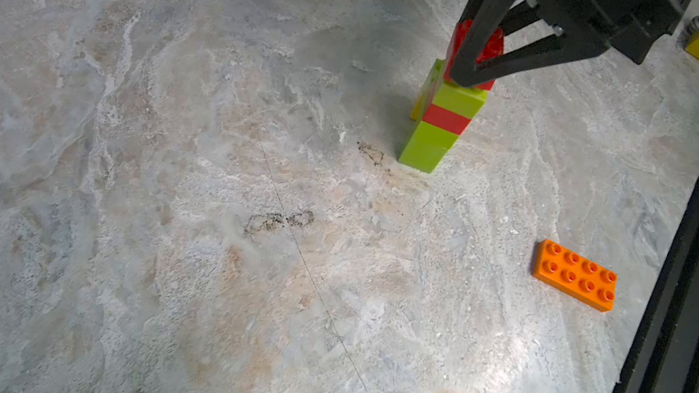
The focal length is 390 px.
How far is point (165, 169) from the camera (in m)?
0.313
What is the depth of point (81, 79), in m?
0.334
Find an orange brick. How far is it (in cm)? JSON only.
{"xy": [580, 278], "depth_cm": 31.9}
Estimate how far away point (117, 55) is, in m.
0.348
